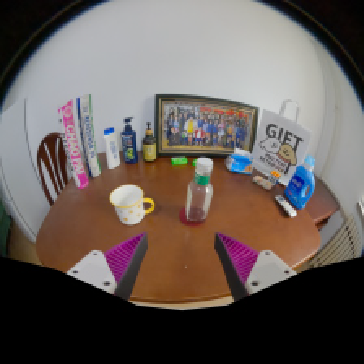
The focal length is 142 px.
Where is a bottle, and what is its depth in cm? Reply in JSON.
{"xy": [198, 191], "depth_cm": 34.3}
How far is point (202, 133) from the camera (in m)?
0.75
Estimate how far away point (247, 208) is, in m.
0.49
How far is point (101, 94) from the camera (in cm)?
59.7
